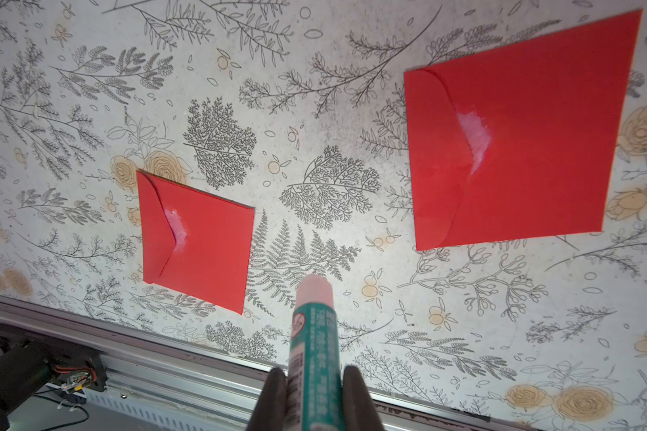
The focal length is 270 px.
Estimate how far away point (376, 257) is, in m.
0.20
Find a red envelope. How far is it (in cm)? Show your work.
Location: (529, 98)
Opposite edges: (519, 43), (540, 236)
Apparent size = √((540 - 519)² + (236 - 43)²) = 194 px
Real size ≈ 10.5 cm
Depth = focal length · real size / apparent size = 270 · 10.5 / 194 = 14.6 cm
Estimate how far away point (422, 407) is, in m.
0.24
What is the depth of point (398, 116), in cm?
15.9
